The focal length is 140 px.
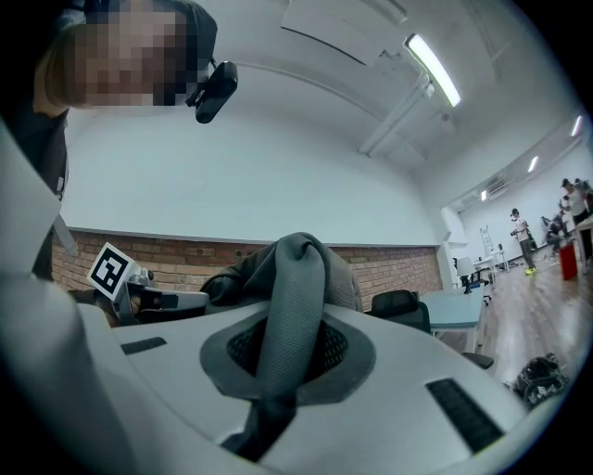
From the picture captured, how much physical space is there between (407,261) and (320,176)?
1.45m

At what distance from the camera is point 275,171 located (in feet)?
3.34

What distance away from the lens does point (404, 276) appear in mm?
1318

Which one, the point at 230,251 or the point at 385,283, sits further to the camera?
the point at 385,283

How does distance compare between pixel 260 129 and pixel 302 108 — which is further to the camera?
pixel 302 108

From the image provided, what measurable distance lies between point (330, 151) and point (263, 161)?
0.80 meters

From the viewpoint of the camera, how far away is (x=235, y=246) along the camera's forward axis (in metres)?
0.85

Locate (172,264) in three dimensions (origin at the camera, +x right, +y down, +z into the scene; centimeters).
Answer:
(-73.7, 19.5, 67.4)

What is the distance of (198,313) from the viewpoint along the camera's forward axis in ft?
0.56

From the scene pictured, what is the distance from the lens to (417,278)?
1.41 meters

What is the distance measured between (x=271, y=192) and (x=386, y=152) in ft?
7.23

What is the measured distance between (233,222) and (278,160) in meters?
0.63

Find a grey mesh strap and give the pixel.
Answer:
[295,288]

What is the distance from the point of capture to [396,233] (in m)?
1.31

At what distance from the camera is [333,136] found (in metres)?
1.53

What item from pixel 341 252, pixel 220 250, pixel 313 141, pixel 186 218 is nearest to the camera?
pixel 186 218

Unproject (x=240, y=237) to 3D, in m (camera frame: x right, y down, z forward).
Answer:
(-0.314, 0.031, 0.771)

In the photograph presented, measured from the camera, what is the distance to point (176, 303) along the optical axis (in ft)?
0.45
